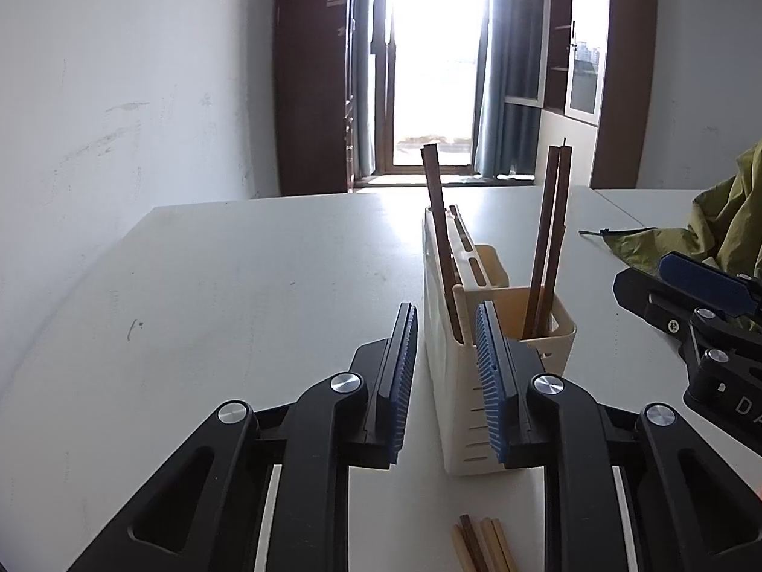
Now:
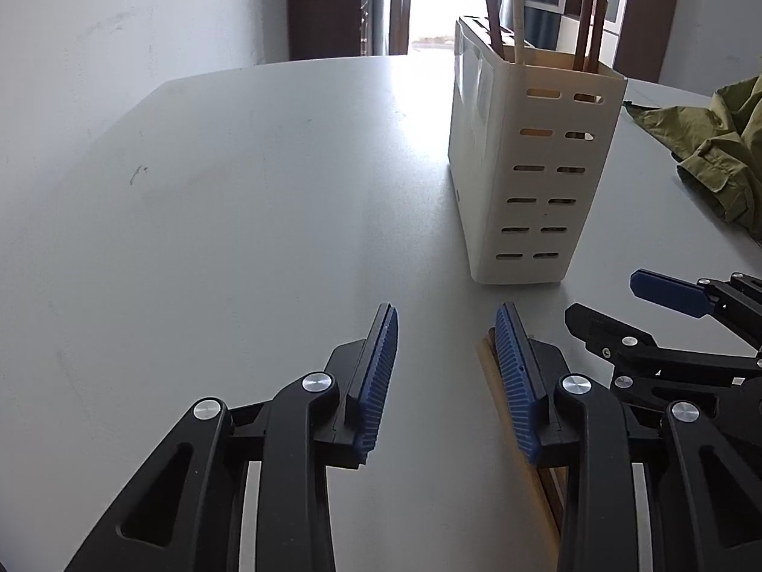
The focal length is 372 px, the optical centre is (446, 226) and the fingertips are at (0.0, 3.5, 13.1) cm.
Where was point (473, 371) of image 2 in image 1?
[446, 551]
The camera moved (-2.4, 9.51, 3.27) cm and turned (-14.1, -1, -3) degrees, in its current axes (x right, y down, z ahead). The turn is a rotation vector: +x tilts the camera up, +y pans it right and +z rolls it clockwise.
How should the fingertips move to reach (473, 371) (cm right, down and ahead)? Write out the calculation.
In image 1: (446, 551)
Lens distortion: too large to triangulate
Depth ≈ 21.7 cm
Right of the camera ≈ 1.6 cm
Down from the camera ≈ 8.9 cm
Offset = (right, down, depth) − fingertips = (1.6, 8.9, 21.7) − (0.0, 3.5, 13.1) = (1.6, 5.4, 8.6) cm
Would closing now pinch that exact spot? no
